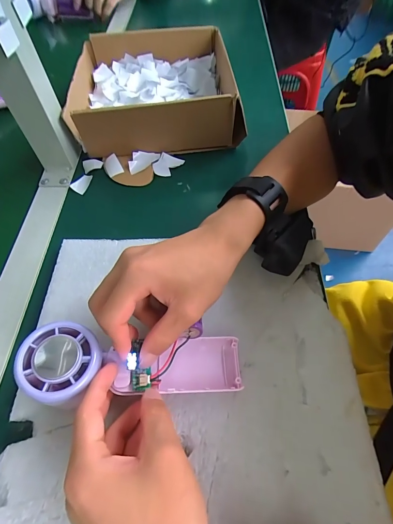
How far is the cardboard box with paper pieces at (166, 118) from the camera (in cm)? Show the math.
Edge pixels: (62, 111), (244, 111)
Actual size ≈ 26.8 cm
Size in the image = 244 − 62 = 182 px
Focal length ≈ 300 px
Depth = focal length × actual size / size in the image = 300 × 26.8 / 182 = 44.2 cm
